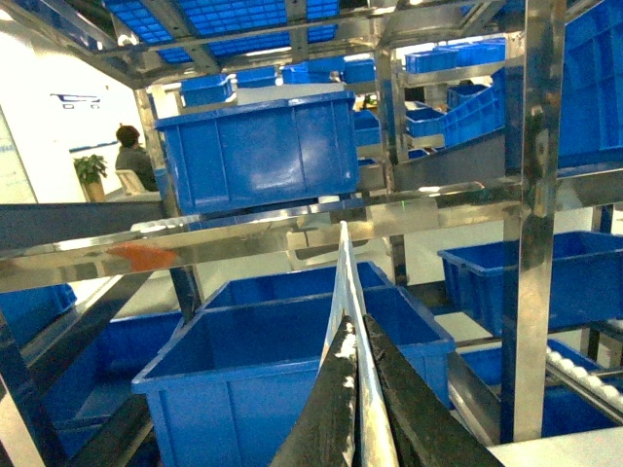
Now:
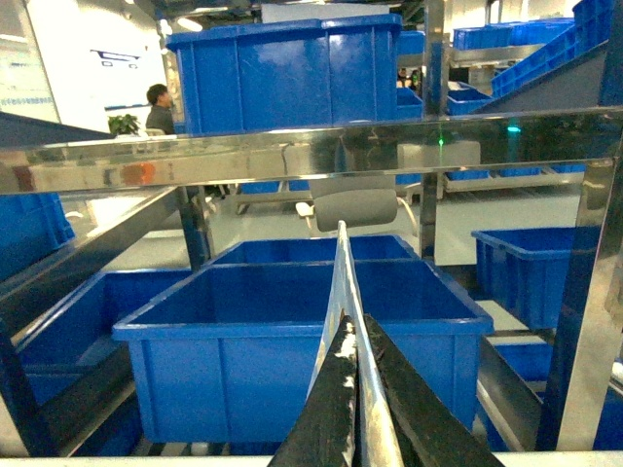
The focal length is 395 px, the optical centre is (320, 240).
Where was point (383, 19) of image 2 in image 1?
[339, 96]
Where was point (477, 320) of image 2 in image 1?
[442, 341]
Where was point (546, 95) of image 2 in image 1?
[475, 155]
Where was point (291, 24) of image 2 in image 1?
[262, 105]
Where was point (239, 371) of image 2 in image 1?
[247, 407]
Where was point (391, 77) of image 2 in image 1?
[351, 139]
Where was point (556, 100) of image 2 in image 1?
[482, 160]
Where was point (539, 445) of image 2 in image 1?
[502, 438]
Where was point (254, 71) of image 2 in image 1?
[233, 144]
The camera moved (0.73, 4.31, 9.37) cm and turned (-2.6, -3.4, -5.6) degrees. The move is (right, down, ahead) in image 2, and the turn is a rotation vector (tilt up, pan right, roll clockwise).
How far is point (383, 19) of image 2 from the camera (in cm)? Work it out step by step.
In image 1: (339, 96)
Lens distortion: small
With the camera's turn undone = (339, 96) rotated by (2.6, 3.4, 5.6) degrees = (378, 78)
Parallax in y = 78 - 19 = 59 px
Pixels from centre = 78 - 240 = -162 px
Depth = (focal length · move down - pixels from centre · move ahead) / parallax = (395 · 4.31 - (-162) · 9.37) / 59 = (1702.45 - (-1517.94)) / 59 = 3220.39 / 59 = 54.6 cm
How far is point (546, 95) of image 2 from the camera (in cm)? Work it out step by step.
In image 1: (475, 155)
Lens distortion: small
With the camera's turn undone = (475, 155) rotated by (2.6, 3.4, 5.6) degrees = (513, 151)
Parallax in y = 151 - 95 = 56 px
Pixels from centre = 151 - 240 = -89 px
Depth = (focal length · move down - pixels from centre · move ahead) / parallax = (395 · 4.31 - (-89) · 9.37) / 56 = (1702.45 - (-833.93)) / 56 = 2536.38 / 56 = 45.3 cm
